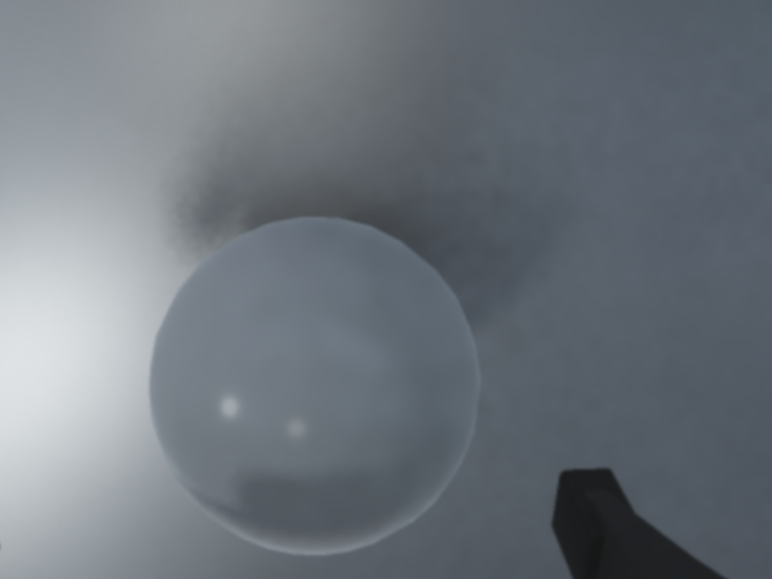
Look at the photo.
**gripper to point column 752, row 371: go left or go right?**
right

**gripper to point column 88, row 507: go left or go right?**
left

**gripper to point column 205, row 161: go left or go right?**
left

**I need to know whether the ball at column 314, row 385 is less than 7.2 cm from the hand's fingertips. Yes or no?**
yes

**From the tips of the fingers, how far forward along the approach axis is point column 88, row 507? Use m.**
0.056 m

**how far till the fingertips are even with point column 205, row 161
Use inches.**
2.3 in

